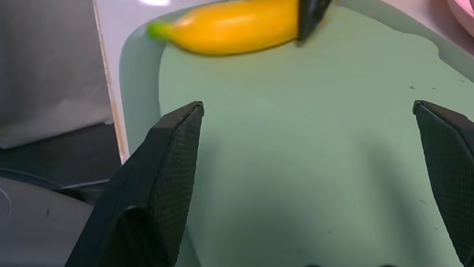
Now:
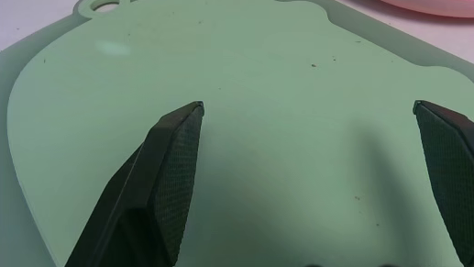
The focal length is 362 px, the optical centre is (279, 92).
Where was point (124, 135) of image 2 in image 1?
[234, 93]
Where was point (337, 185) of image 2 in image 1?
[405, 192]
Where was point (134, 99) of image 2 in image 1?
[249, 70]
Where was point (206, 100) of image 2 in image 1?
[308, 88]
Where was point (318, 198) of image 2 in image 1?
[384, 196]
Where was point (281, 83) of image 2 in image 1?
[378, 95]
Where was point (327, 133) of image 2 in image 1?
[409, 147]
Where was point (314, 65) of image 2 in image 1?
[413, 89]
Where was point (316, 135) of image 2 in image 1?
[398, 145]
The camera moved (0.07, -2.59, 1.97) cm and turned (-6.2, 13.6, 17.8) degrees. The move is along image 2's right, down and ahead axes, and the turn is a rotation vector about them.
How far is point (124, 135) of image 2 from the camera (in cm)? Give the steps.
In image 1: (234, 93)
Lens distortion: small
Corrected for the turn = (234, 93) rotated by (6.2, -13.6, -17.8) degrees = (140, 82)
Disparity in y = 82 - 135 = -53 px
Pixels from centre = 82 - 92 = -10 px
Depth = (focal length * move down - pixels from centre * move ahead) / disparity = (362 * (-2.59) - (-10) * 1.97) / (-53) = (-937.58 - (-19.7)) / (-53) = -917.88 / (-53) = 17.3 cm
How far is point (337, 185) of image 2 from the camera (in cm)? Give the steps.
In image 1: (405, 192)
Lens distortion: small
Corrected for the turn = (405, 192) rotated by (6.2, -13.6, -17.8) degrees = (331, 120)
Disparity in y = 120 - 185 = -65 px
Pixels from centre = 120 - 92 = 28 px
Depth = (focal length * move down - pixels from centre * move ahead) / disparity = (362 * (-2.59) - 28 * 1.97) / (-65) = (-937.58 - 55.16) / (-65) = -992.74 / (-65) = 15.3 cm
